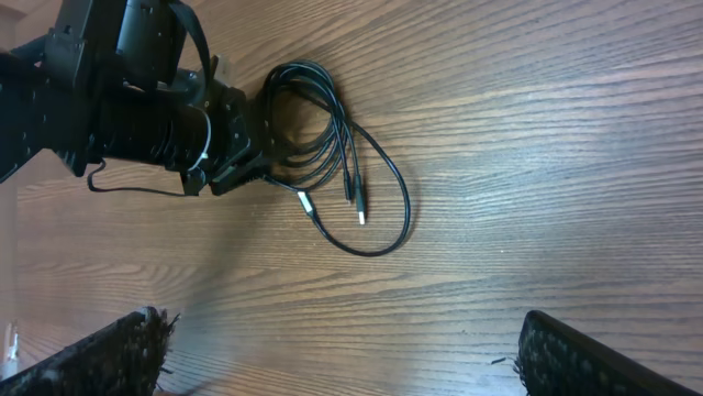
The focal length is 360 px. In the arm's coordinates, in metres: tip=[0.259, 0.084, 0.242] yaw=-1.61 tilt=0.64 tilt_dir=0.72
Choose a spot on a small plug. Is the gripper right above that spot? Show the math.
Small plug: at (357, 177)
Where the gripper would land: (478, 239)
Error right in the picture ≈ -0.121 m
Error up in the picture ≈ 0.059 m
Picture right, in the arm's axes = (cos(yaw), sin(yaw)) = (cos(-1.61), sin(-1.61)) = (-0.039, -0.999)
Picture up, in the arm's axes = (-sin(yaw), cos(yaw)) = (0.999, -0.039)
Move = error right · picture right + error up · picture up = -0.121 · (-0.039, -0.999) + 0.059 · (0.999, -0.039) = (0.064, 0.119) m
Target = tip + move = (0.259, 0.084) + (0.064, 0.119) = (0.323, 0.203) m
Distance to move = √(0.064² + 0.119²) = 0.135 m
Lined up (within 0.02 m)? 0.135 ≥ 0.02, so no
